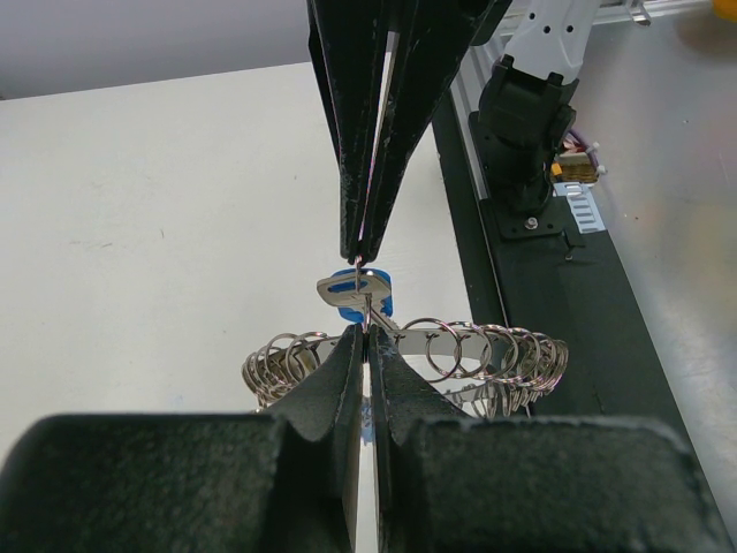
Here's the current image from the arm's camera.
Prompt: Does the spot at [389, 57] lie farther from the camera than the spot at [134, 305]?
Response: no

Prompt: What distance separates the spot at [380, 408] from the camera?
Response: About 82 millimeters from the camera.

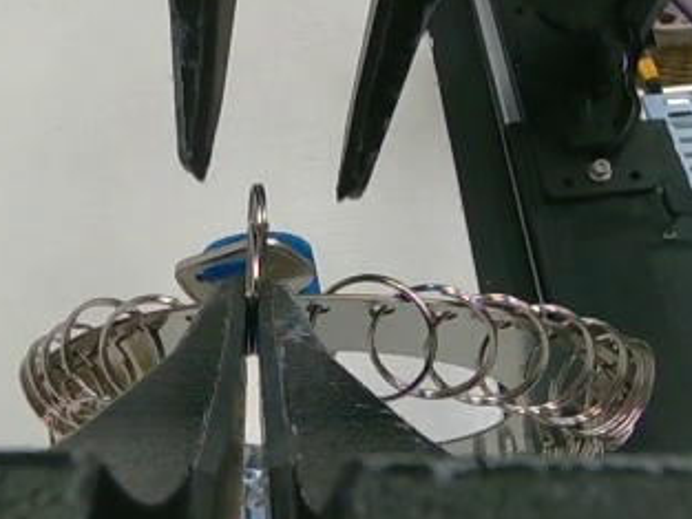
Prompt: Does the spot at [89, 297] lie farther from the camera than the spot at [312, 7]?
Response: no

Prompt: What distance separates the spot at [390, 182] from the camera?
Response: About 548 millimeters from the camera.

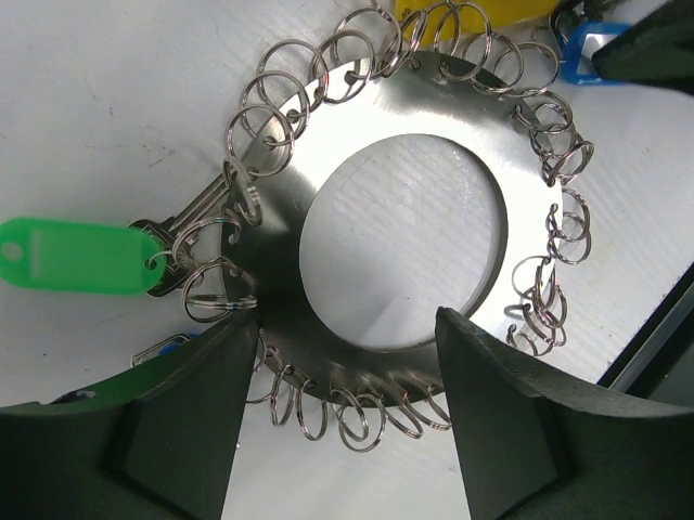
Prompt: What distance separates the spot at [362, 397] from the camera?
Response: About 174 millimeters from the camera.

